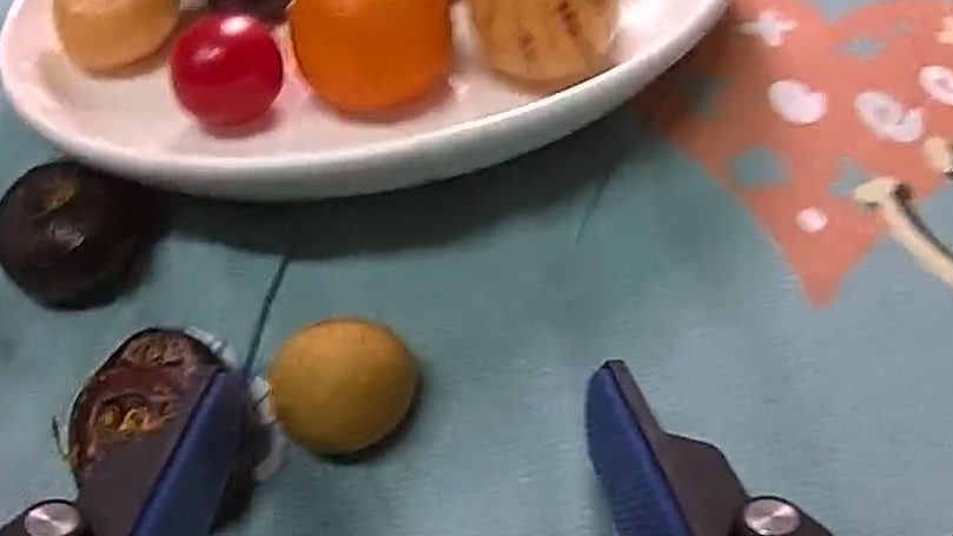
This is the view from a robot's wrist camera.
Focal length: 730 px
**Relative to the brown-mottled dark fruit at pixel x=137, y=395, is steering to the left a move away from or toward it?**
Toward.

**Would pushing the brown-mottled dark fruit at pixel x=137, y=395 away from the small yellow fruit at pixel x=344, y=385 send it rightward in this image?**
No.

